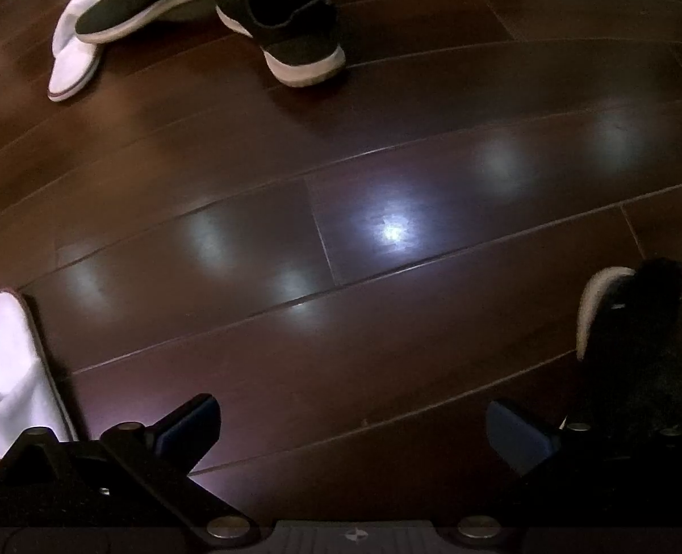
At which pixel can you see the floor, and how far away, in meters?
(357, 150), 0.410 meters

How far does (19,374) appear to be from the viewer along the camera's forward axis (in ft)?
1.137

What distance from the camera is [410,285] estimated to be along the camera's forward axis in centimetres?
37.3

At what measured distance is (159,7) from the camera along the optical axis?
431mm

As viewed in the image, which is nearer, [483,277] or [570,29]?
[483,277]

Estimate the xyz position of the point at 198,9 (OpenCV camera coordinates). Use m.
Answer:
(-0.205, -0.382, 0.488)

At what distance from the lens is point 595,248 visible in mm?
373

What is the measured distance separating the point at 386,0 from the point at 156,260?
1.406ft

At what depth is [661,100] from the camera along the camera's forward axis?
42.0 cm

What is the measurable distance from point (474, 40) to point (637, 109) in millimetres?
230

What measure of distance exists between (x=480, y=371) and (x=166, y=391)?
11.33 inches

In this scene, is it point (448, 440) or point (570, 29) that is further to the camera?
point (570, 29)

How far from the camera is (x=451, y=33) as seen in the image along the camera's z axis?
1.471ft

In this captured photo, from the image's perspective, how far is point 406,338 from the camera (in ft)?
1.186

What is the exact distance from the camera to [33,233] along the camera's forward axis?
0.415m

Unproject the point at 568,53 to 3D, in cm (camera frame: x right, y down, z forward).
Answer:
(29.2, -30.1, 43.8)

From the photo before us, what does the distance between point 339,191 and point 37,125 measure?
45.9 centimetres
